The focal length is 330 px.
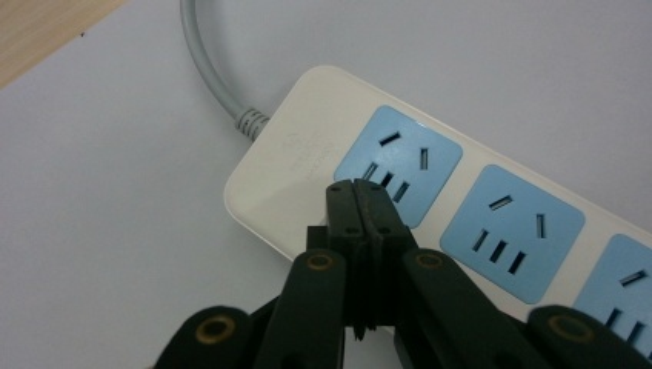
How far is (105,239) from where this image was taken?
16.0 centimetres

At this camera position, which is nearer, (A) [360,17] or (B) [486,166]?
(B) [486,166]

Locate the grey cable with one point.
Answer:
[208, 69]

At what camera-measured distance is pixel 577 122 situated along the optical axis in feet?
0.462

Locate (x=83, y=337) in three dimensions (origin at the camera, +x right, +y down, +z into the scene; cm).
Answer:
(-11.0, 7.0, 15.1)

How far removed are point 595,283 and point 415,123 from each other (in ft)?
0.243

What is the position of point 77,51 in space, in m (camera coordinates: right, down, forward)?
(-0.143, -0.077, 0.191)

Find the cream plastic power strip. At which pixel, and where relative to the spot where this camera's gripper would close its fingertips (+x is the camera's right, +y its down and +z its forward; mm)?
(323, 146), offset (-11, -20, 11)

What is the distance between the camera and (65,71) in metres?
0.189

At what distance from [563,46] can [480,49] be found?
0.117 ft

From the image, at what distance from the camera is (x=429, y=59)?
157 millimetres

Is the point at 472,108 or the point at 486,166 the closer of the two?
the point at 486,166

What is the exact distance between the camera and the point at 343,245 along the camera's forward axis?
7.6 centimetres

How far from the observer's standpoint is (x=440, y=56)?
15.7 centimetres

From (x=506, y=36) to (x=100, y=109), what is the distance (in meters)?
0.210

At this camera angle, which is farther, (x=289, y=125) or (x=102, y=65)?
(x=102, y=65)

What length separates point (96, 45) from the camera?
0.190 m

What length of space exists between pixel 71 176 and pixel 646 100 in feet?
0.887

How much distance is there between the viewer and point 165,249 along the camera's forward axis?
15.5 cm
